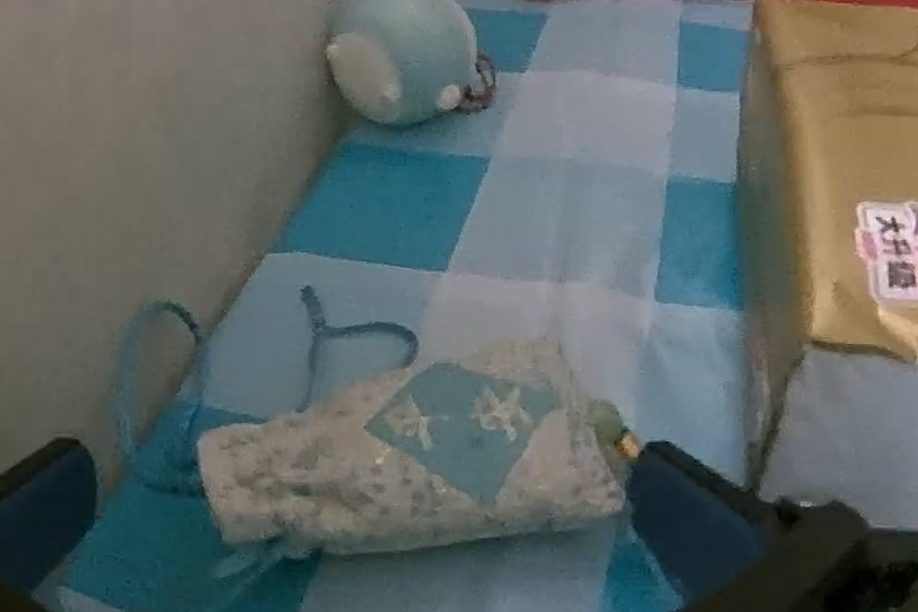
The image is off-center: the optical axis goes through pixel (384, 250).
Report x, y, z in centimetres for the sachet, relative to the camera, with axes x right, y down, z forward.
0.9, 3.9, 14.7

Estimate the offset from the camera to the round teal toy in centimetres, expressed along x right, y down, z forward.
1.2, -6.1, 25.8

